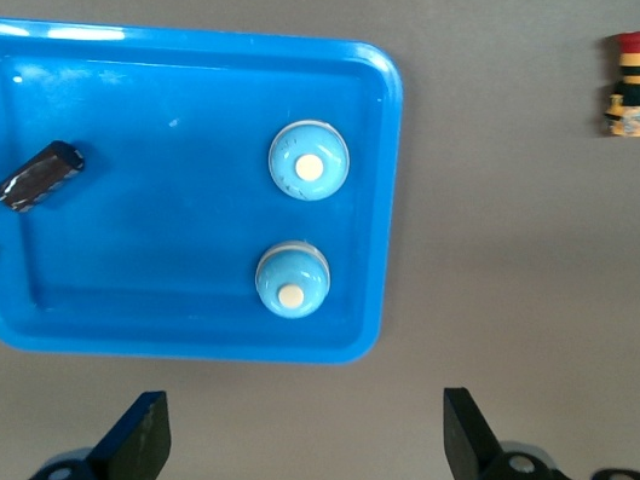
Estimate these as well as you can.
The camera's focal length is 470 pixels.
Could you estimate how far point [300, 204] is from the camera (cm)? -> 39.3
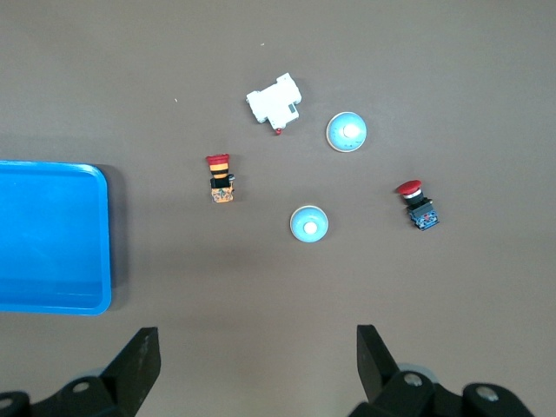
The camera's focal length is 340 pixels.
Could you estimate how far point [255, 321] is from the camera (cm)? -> 61.0
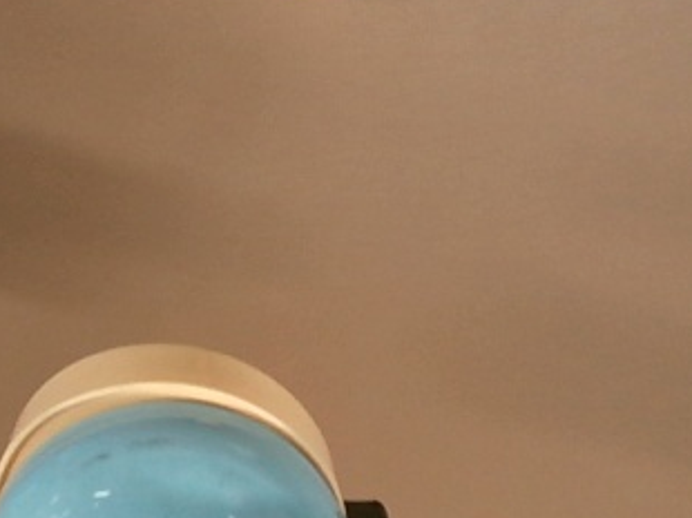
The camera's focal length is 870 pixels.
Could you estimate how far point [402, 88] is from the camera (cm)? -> 33.5
